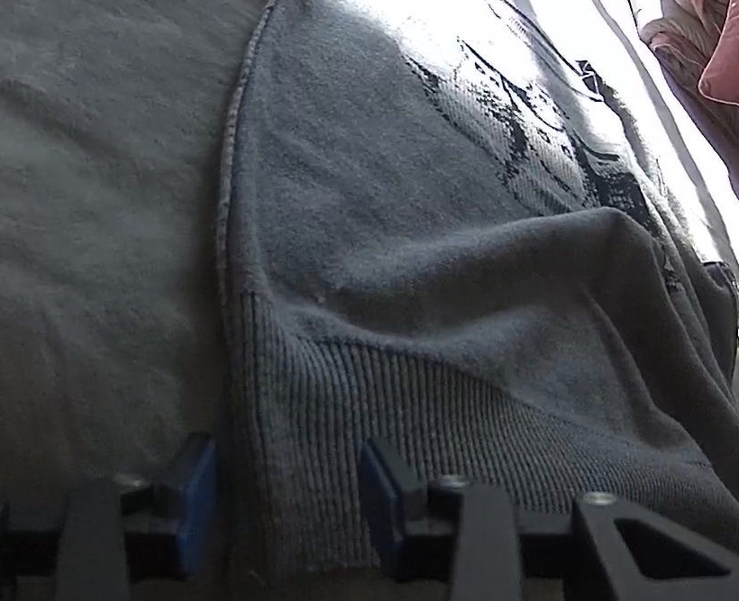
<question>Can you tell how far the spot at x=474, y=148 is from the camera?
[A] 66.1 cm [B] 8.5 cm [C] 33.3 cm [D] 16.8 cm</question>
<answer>[C]</answer>
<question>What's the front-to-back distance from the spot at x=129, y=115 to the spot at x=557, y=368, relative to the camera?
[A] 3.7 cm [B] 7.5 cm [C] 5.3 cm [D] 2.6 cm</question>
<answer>[C]</answer>
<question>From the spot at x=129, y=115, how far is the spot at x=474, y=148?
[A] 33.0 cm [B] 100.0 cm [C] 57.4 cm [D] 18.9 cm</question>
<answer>[D]</answer>
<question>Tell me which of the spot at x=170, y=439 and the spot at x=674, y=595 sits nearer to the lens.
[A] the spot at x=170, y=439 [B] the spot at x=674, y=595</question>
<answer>[B]</answer>
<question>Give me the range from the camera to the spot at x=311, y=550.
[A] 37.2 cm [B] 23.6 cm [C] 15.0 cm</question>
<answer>[C]</answer>
